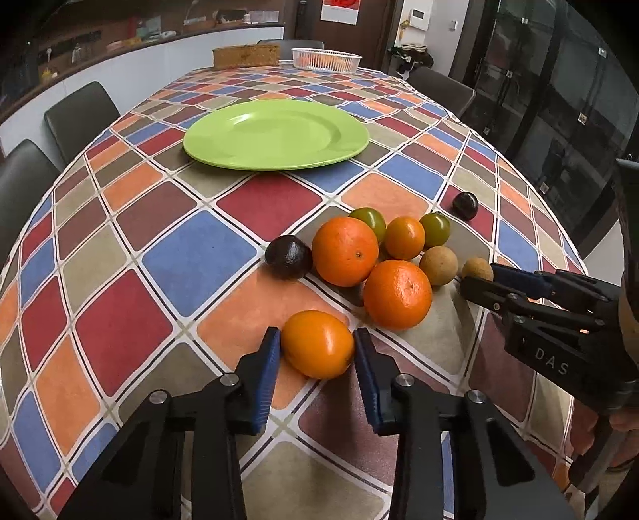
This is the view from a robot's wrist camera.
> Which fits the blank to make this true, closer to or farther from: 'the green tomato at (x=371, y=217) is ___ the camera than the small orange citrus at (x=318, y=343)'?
farther from
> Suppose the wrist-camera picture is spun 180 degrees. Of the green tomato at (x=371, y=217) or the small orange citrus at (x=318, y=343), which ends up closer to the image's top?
the small orange citrus
